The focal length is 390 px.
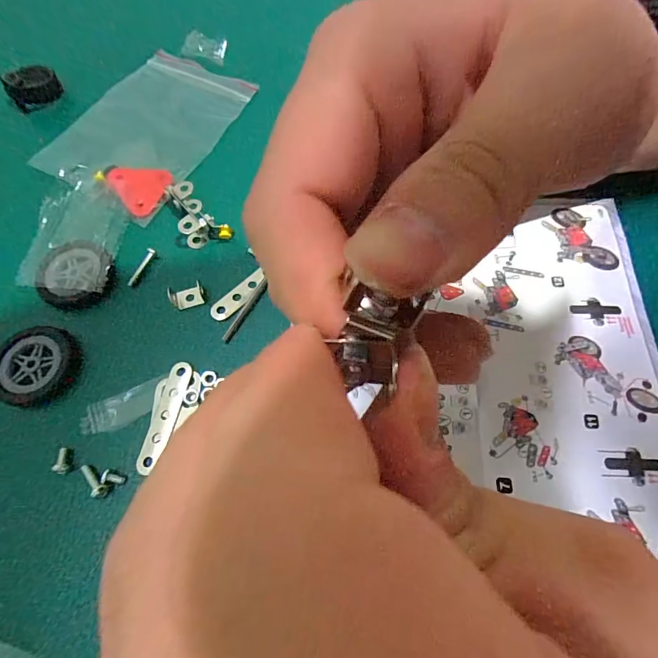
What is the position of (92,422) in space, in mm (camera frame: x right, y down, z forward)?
(-104, 41, 173)

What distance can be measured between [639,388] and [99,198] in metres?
0.283

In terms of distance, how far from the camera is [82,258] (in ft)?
0.664

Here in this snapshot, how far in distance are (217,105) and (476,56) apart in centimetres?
21.2

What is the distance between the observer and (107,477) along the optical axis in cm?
16.2

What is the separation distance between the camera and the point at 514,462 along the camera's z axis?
163mm

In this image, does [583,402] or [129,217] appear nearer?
[583,402]

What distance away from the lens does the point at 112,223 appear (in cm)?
21.1

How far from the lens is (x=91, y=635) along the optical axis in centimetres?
14.9

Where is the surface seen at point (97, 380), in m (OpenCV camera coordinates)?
(-0.107, 0.024, 0.182)

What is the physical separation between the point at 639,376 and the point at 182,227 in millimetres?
225

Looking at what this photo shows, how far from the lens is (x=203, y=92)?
0.254 metres

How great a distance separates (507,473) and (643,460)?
2.27 inches

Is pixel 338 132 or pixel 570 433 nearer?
pixel 338 132

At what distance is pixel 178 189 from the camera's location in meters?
0.205

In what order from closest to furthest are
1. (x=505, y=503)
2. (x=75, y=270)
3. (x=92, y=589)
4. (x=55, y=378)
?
(x=505, y=503) < (x=92, y=589) < (x=55, y=378) < (x=75, y=270)

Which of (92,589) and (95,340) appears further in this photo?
(95,340)

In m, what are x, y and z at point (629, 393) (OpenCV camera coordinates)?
(0.132, 0.028, 0.173)

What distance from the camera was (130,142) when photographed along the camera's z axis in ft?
0.766

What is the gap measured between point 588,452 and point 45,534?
0.229 m

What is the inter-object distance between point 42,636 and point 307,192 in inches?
7.31

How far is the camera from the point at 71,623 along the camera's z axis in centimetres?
14.9

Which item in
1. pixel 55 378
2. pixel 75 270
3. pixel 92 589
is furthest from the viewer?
pixel 75 270
